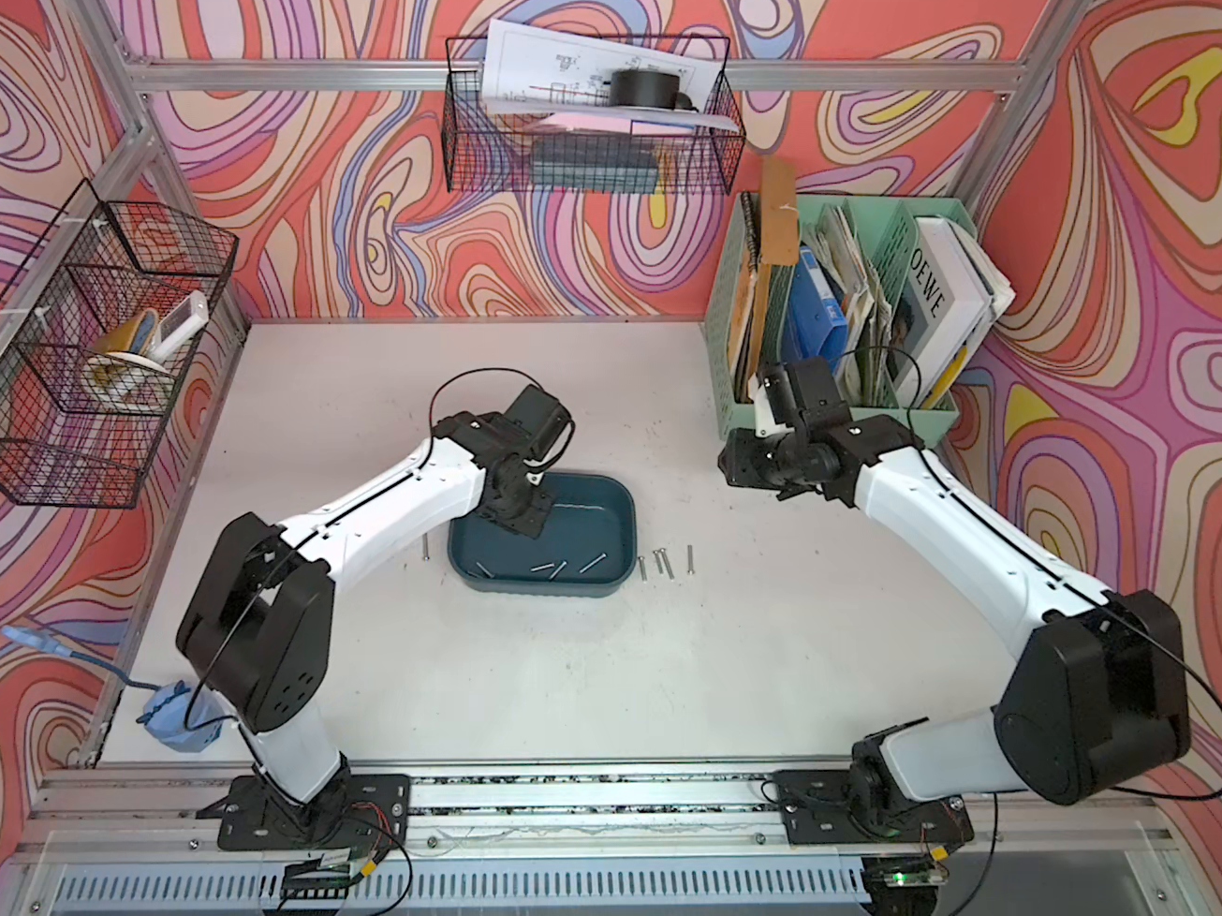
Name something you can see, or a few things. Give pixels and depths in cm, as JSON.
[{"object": "aluminium base rail", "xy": [88, 833], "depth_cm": 74.4}, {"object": "white book in organizer", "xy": [955, 298], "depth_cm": 88.9}, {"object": "aluminium rear cross bar", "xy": [948, 71], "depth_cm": 93.2}, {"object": "brown cardboard folder", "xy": [779, 201], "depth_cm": 89.1}, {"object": "white paper sheets in basket", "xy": [545, 80], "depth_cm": 88.2}, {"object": "white tube in left basket", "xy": [191, 313], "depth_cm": 75.9}]
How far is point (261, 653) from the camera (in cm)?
45.5
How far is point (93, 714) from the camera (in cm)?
85.9
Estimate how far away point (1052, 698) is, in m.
0.43
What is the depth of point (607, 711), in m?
0.82
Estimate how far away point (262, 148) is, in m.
1.00
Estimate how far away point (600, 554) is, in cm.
93.4
